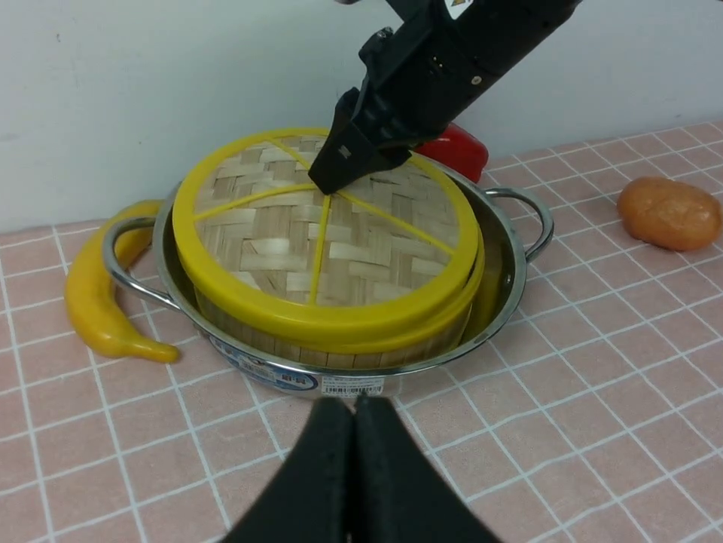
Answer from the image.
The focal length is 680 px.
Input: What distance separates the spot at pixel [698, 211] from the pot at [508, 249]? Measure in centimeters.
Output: 22.4
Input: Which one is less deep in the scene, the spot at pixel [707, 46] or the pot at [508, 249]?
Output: pot at [508, 249]
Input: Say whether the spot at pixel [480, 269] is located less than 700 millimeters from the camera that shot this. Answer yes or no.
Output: yes
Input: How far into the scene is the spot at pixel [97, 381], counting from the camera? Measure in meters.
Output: 0.469
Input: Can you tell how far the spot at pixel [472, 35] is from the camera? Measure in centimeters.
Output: 34.2
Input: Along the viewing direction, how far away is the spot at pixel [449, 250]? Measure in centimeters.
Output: 48.4
